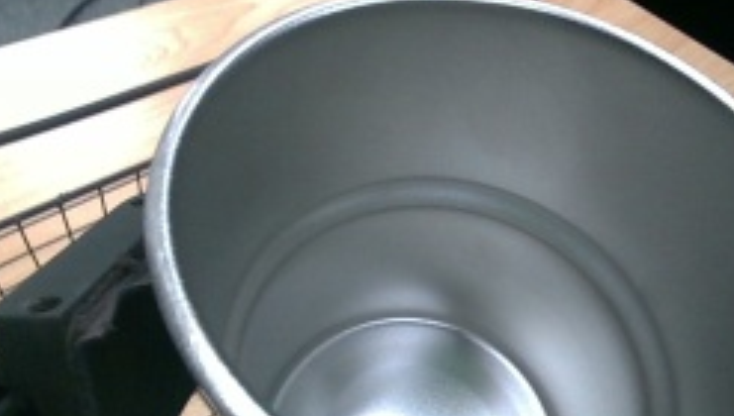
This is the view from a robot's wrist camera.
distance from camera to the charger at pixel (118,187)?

No charger in this image

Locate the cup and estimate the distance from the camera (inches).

(491,298), 4.7 inches

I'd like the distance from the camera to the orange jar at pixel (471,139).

No orange jar in this image

